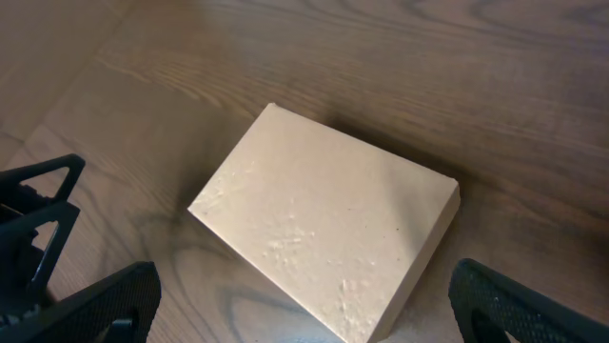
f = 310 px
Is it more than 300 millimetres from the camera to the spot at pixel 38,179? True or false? true
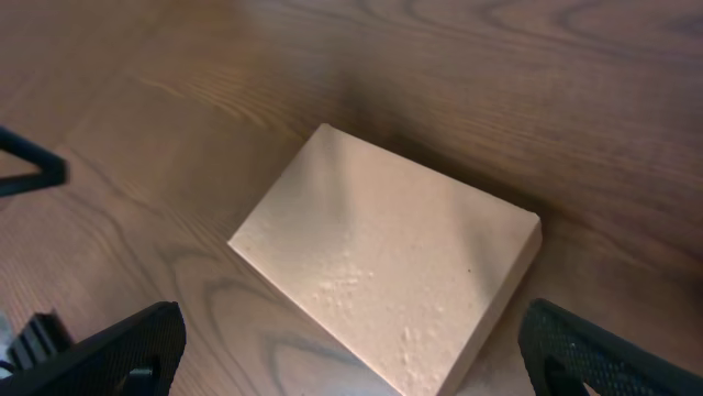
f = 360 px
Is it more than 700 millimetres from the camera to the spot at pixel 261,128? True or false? false
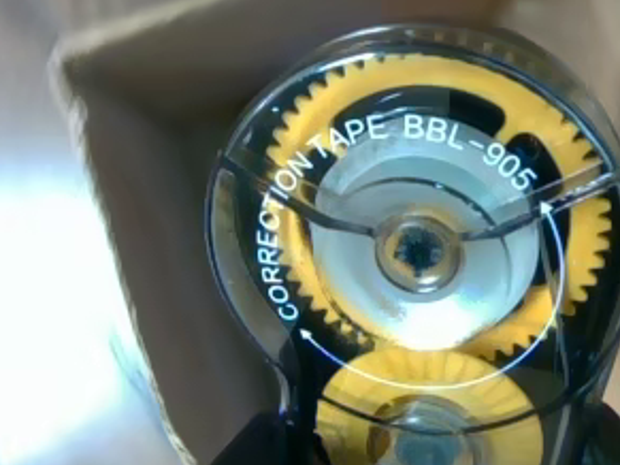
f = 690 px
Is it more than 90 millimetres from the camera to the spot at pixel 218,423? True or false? true
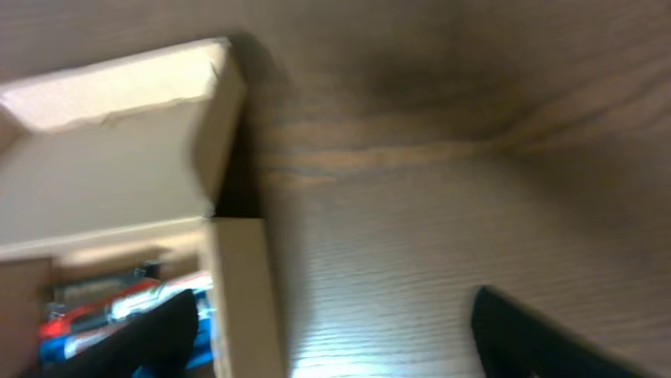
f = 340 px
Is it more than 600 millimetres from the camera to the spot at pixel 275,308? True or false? false
